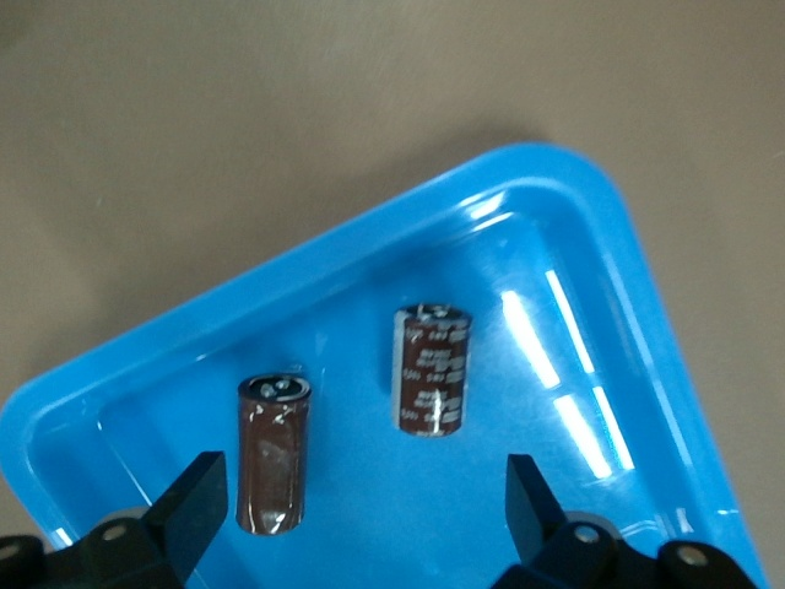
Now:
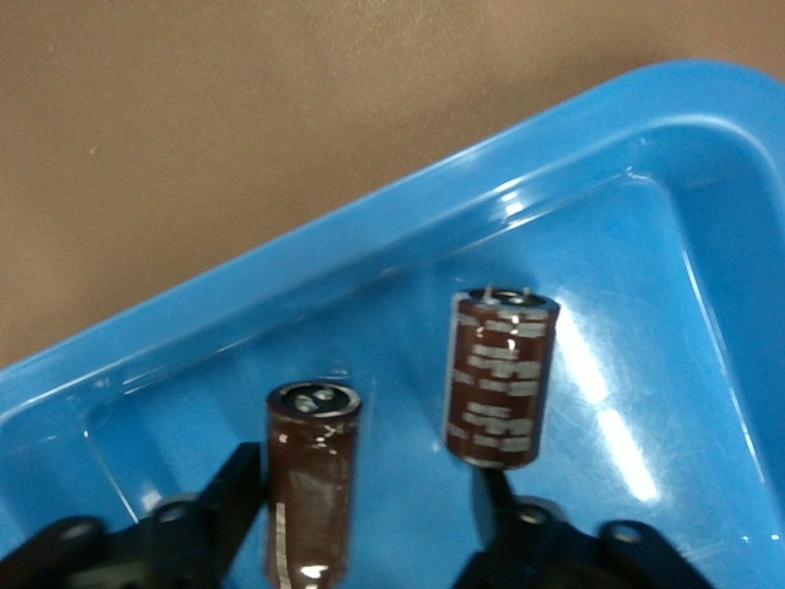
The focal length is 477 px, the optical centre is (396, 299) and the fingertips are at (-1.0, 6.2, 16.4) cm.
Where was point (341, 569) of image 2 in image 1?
[296, 514]
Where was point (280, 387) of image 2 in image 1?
[249, 379]
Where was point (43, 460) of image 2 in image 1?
[66, 447]
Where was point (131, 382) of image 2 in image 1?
[136, 382]
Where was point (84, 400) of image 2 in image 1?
[96, 400]
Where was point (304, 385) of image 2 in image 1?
[268, 377]
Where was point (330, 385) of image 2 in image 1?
[288, 377]
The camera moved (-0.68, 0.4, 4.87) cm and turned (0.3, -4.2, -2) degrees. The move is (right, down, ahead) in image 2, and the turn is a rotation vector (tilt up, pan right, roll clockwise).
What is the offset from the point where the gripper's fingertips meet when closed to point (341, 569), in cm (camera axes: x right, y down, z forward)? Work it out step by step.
Same point in image 1: (296, 514)
Lens distortion: small
With the camera's turn undone = (296, 514) rotated by (-0.3, 4.2, 2) degrees = (324, 511)
Parallax in y = 511 − 569 = -58 px
Pixels from centre = 511 − 299 = 212 px
Depth = (focal length × move down − pixels from centre × move ahead) / parallax = (477 × 0.4 − 212 × 4.87) / (-58) = (190.8 − 1032.44) / (-58) = -841.64 / (-58) = 14.5 cm
Right of the camera = (x − centre x) × depth / focal length = (341 − 396) × 14.5 / 477 = -1.7 cm
Down from the camera = (y − centre y) × depth / focal length = (569 − 299) × 14.5 / 477 = 8.2 cm
From the fingertips = (right, down, depth) − fingertips = (-1.7, 8.2, 14.5) − (-1.0, 6.2, 16.4) = (-0.7, 2.0, -1.9) cm
Between the fingers? no
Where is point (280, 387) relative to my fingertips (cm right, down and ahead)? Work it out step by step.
Same point in image 1: (249, 379)
Lens distortion: small
With the camera's turn undone = (249, 379) rotated by (-0.3, 4.2, 2) degrees = (284, 375)
Parallax in y = 375 − 387 = -12 px
Pixels from centre = 375 − 299 = 76 px
Depth = (focal length × move down − pixels from centre × move ahead) / parallax = (477 × 0.4 − 76 × 4.87) / (-12) = (190.8 − 370.12) / (-12) = -179.32 / (-12) = 14.9 cm
Right of the camera = (x − centre x) × depth / focal length = (280 − 396) × 14.9 / 477 = -3.6 cm
Down from the camera = (y − centre y) × depth / focal length = (387 − 299) × 14.9 / 477 = 2.7 cm
From the fingertips = (right, down, depth) − fingertips = (-3.6, 2.7, 14.9) − (-1.0, 6.2, 16.4) = (-2.6, -3.5, -1.5) cm
Between the fingers? no
